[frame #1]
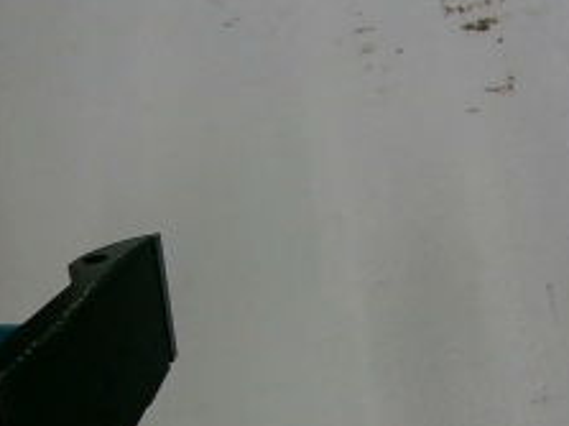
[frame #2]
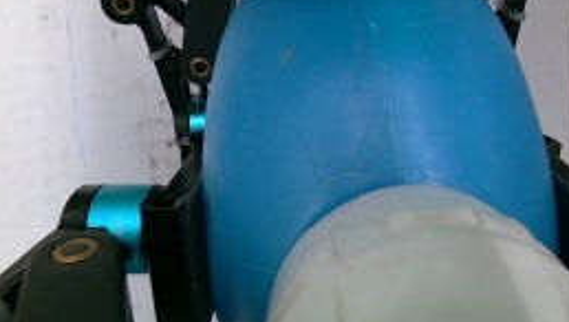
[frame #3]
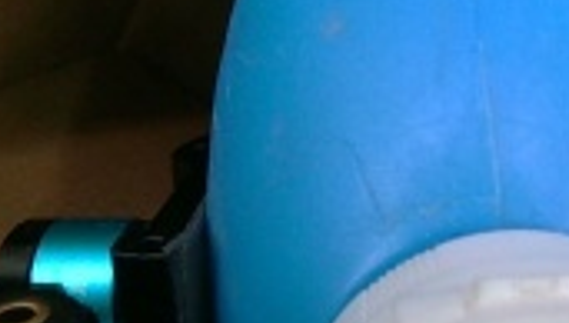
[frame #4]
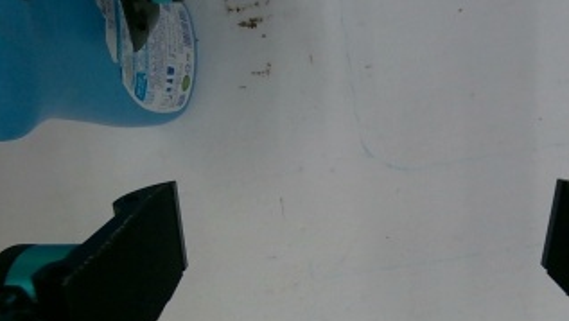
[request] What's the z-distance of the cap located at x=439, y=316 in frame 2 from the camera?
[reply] I'd say 0.050 m.
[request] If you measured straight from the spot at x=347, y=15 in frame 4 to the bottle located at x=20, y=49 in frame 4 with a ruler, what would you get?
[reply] Roughly 0.194 m.
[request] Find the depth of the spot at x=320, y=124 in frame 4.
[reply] About 0.276 m from the camera.
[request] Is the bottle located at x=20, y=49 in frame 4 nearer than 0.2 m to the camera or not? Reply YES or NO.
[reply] YES
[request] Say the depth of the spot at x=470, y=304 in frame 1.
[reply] The spot at x=470, y=304 in frame 1 sits about 0.220 m away.
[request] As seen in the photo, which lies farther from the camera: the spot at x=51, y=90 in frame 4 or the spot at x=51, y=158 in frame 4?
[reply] The spot at x=51, y=158 in frame 4 is farther.
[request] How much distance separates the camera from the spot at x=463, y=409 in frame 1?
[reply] The depth is 0.211 m.
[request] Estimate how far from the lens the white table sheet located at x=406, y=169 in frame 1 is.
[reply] 0.241 m or so.
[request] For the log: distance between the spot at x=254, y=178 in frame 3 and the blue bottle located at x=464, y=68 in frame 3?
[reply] roughly 0.026 m
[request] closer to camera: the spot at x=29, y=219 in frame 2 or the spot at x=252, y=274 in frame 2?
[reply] Closer: the spot at x=252, y=274 in frame 2
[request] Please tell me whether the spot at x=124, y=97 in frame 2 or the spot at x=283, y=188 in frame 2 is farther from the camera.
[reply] My answer is the spot at x=124, y=97 in frame 2.
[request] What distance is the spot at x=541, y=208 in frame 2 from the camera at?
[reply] Its depth is about 0.079 m.
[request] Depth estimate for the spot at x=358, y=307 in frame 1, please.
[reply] Maybe 0.230 m.
